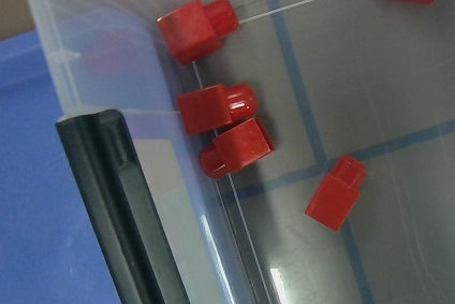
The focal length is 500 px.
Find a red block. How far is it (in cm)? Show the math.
Position in the image: (337, 194)
Opposite edges: (321, 222), (357, 161)
Size in pixels = √((357 − 321)² + (222 − 161)²) = 71 px
Actual size ≈ 5.6 cm
Distance = focal length × actual size / size in pixels = 500 × 5.6 / 71 = 39.4 cm
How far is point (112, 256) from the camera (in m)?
0.260
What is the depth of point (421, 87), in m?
0.417
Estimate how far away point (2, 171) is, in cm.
43.1
